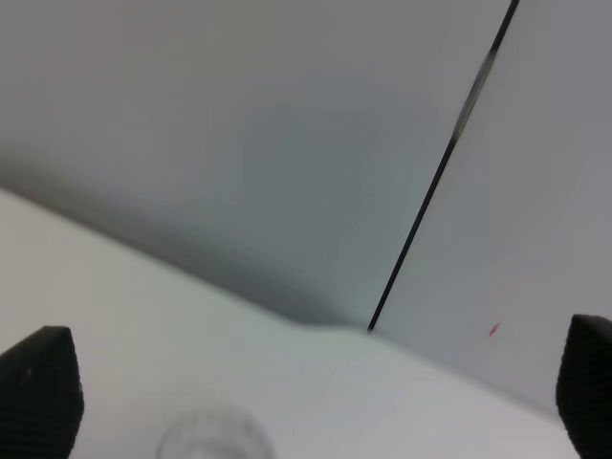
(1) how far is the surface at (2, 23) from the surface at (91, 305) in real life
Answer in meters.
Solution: 0.224 m.
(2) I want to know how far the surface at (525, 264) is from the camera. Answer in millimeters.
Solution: 449 mm.
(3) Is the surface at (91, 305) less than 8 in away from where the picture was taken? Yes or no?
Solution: No.
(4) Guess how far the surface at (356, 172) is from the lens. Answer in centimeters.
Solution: 43.9 cm.
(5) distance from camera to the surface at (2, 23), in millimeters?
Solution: 436 mm.
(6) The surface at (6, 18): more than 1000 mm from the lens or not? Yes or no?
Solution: No.
